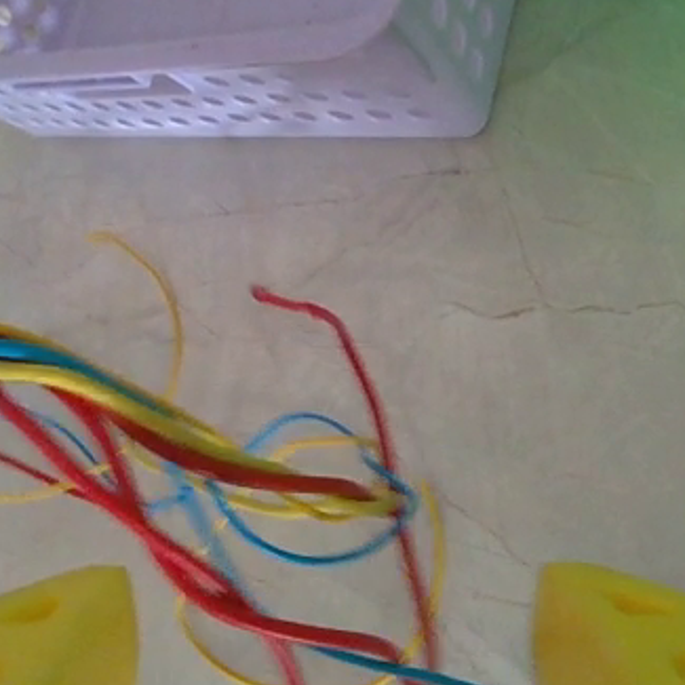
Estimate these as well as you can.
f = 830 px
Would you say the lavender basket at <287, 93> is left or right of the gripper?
left
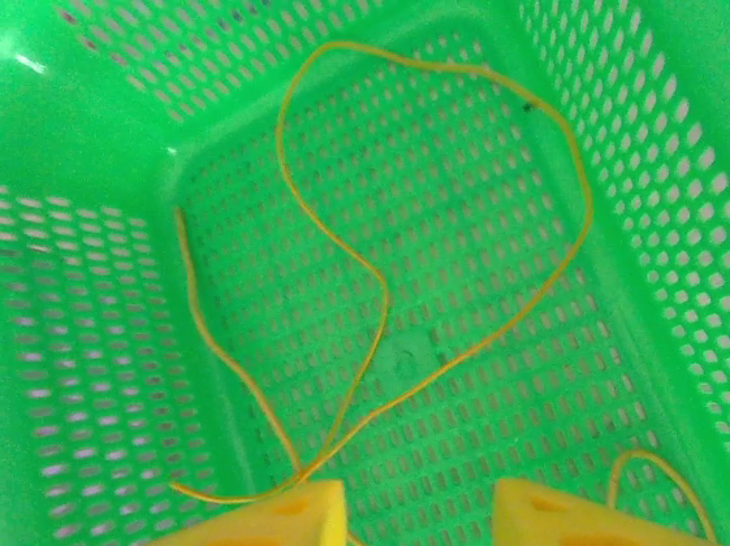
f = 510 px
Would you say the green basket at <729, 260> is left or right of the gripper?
right
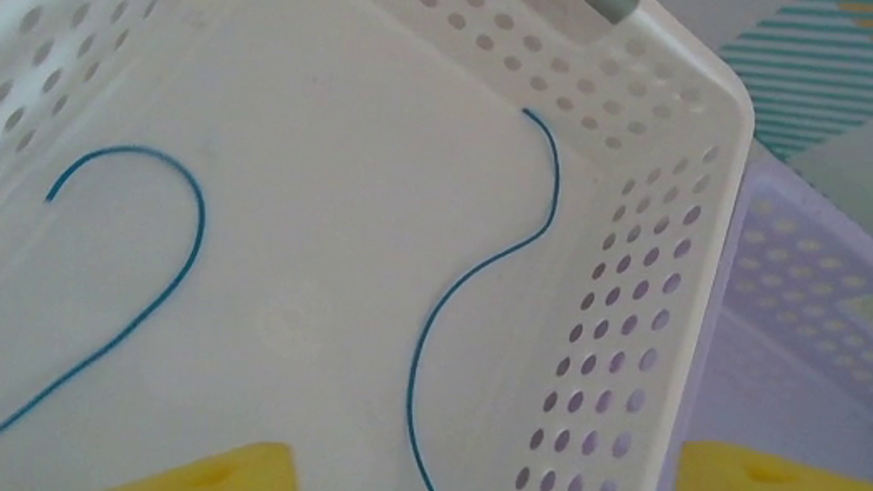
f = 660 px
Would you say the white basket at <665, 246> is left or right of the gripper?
right
